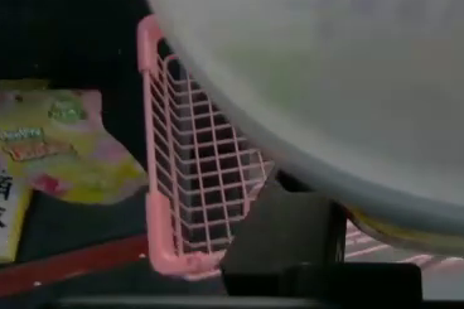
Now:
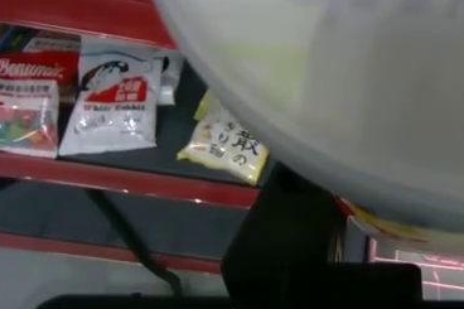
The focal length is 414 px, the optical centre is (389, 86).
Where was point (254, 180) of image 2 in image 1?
[9, 257]
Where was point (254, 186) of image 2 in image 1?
[15, 262]
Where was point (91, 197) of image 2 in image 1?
out of view
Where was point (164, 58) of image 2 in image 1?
out of view
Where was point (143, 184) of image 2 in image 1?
out of view
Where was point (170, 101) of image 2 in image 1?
out of view
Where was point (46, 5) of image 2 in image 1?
out of view
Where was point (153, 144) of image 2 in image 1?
out of view
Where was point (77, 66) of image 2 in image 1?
out of view
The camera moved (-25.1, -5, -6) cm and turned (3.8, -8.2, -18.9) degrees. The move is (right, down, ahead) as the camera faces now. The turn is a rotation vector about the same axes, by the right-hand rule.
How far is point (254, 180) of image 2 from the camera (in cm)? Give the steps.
In image 1: (9, 257)
Lens distortion: small
With the camera's turn undone = (9, 257) rotated by (-3.8, 8.2, 18.9) degrees = (66, 156)
Shift in x = 66 - 254 = -188 px
Pixels from centre = 66 - 389 = -323 px
Depth = (focal length * move right - pixels from centre * move ahead) / shift = (414 * (-25.1) - (-323) * (-6)) / (-188) = (-10391.4 - 1938) / (-188) = -12329.4 / (-188) = 65.6 cm
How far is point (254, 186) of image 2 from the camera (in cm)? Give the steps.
In image 1: (15, 262)
Lens distortion: small
With the camera's turn undone = (15, 262) rotated by (-3.8, 8.2, 18.9) degrees = (69, 162)
Shift in x = 69 - 254 = -185 px
Pixels from centre = 69 - 389 = -320 px
Depth = (focal length * move right - pixels from centre * move ahead) / shift = (414 * (-25.1) - (-320) * (-6)) / (-185) = (-10391.4 - 1920) / (-185) = -12311.4 / (-185) = 66.5 cm
